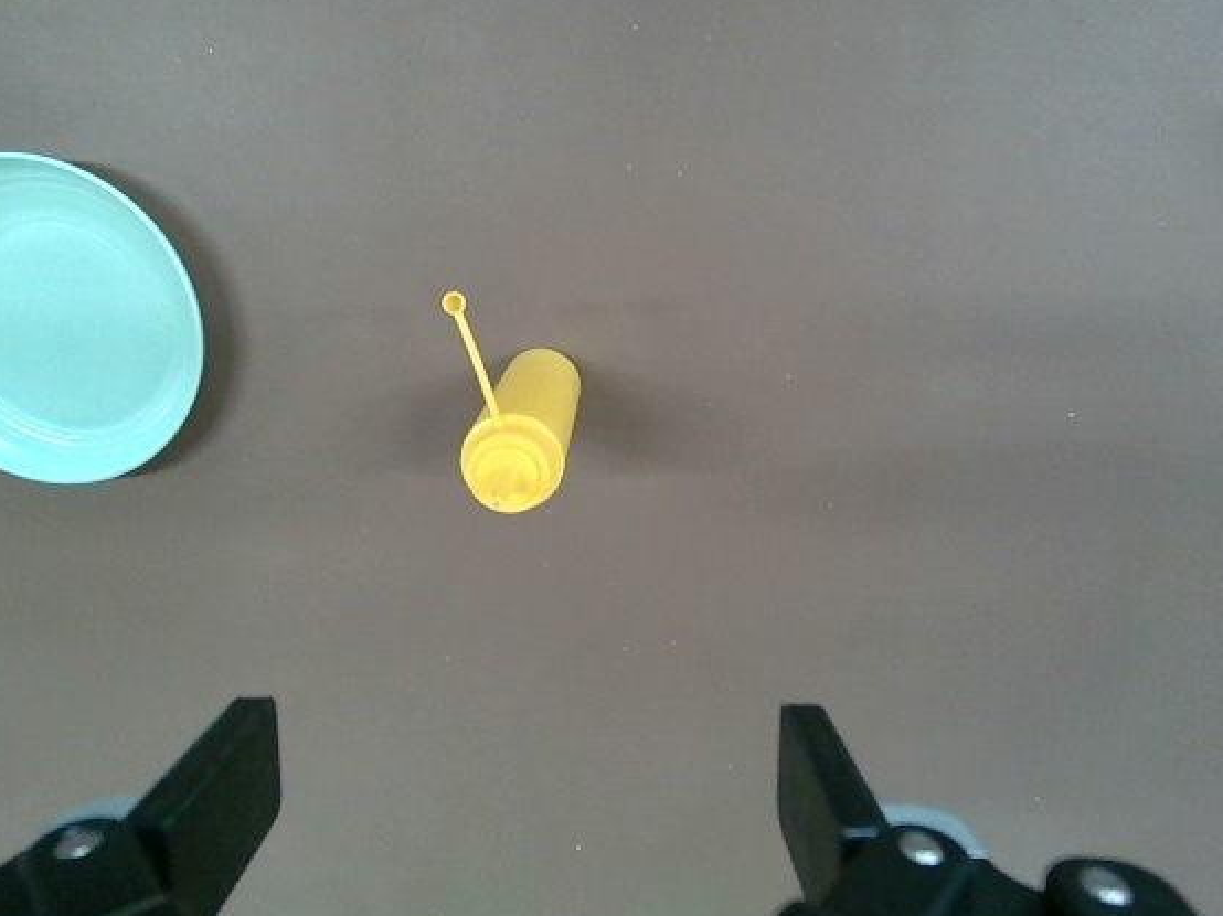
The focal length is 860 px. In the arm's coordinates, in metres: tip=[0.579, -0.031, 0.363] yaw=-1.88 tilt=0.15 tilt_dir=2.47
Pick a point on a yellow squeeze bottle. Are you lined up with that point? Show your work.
Yellow squeeze bottle: pixel (522, 435)
Where the gripper would land: (600, 356)
Gap right in the picture ≈ -0.030 m
Gap up in the picture ≈ -0.008 m
Picture right, in the arm's axes = (cos(yaw), sin(yaw)) = (cos(-1.88), sin(-1.88)) = (-0.304, -0.953)
Picture up, in the arm's axes = (-sin(yaw), cos(yaw)) = (0.953, -0.304)
Move = gap right × picture right + gap up × picture up = -0.030 × (-0.304, -0.953) + (-0.008) × (0.953, -0.304) = (0.001, 0.031) m
New position = tip + move = (0.579, -0.031) + (0.001, 0.031) = (0.580, 0.000) m
Length of the move = √(0.001² + 0.031²) = 0.031 m
Lined up (within 0.02 m)? 0.031 ≥ 0.02, so no
